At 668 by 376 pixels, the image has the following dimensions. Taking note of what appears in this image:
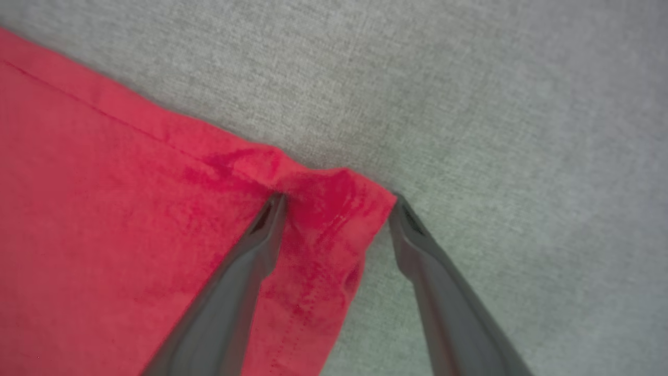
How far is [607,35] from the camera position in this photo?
8.9 cm

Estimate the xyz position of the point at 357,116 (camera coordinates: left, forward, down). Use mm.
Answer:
(-9, 88, -24)

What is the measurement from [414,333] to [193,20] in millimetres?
146

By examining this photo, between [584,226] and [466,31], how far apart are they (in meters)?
0.096

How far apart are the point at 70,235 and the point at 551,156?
189mm

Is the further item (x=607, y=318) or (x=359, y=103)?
(x=607, y=318)

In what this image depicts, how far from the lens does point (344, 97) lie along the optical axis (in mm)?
87

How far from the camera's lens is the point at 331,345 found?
0.351 ft

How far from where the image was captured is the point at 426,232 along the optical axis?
0.083m

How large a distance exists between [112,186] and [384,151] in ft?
0.326

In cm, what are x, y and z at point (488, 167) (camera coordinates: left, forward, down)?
(-5.9, 9.5, -0.6)

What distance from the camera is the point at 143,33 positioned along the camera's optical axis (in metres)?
0.079

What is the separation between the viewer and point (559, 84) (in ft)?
0.299

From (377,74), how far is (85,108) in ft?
0.330

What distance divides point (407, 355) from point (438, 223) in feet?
0.211

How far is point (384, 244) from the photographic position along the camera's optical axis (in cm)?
9.9

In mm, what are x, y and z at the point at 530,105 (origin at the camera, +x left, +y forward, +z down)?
(-73, 92, -29)

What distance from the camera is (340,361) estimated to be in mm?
111

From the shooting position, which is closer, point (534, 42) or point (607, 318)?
point (534, 42)

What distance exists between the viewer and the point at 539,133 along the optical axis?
0.094 m
